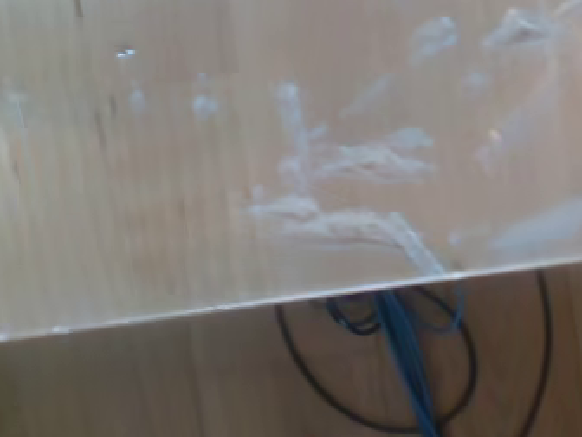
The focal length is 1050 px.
Depth to the spot at pixel (416,202), please. Measure in cm. Roughly is fine.
Answer: 30 cm, roughly.
Is the spot at pixel (375,434) at a shallower depth than the spot at pixel (213,193)? Return a boolean.
Answer: False
For the spot at pixel (118,408) and the spot at pixel (258,89), how much farther from the camera is the first? Measure in cm. Roughly is fine.
Answer: The spot at pixel (118,408) is 83 cm farther back.
Tell which is farther away: the spot at pixel (262,137) or the spot at pixel (32,380).
Answer: The spot at pixel (32,380) is deeper.
what's the real distance the spot at pixel (213,193) to the spot at pixel (32,380)
Measure in cm. Roughly is fine.
Answer: 90 cm or so.
Estimate the true distance between the spot at pixel (118,408) and the spot at pixel (375,434). Measure in cm. Roughly is fine.
Answer: ~28 cm
